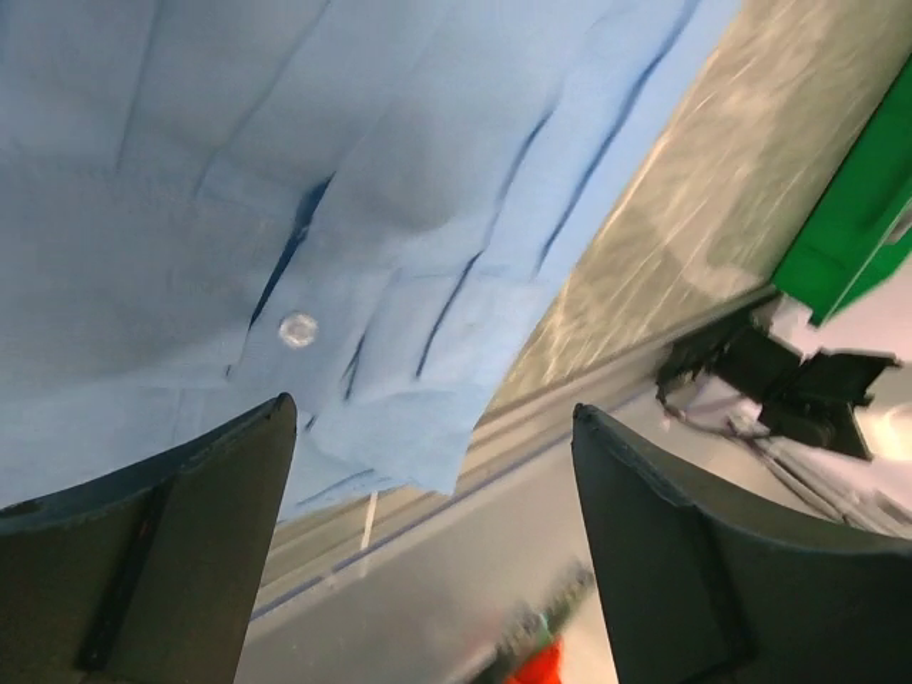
Operator: If the gripper slid straight sideways into the white button at (299, 328), which side of the white button at (299, 328), as the camera sees it, would take the hit, right or left? Answer in JSON.
Robot: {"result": "right"}
Operator: A puck slides from the white button at (299, 328) horizontally toward the right border of the image. Will it go over the image's central vertical line? Answer in JSON.
Robot: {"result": "yes"}
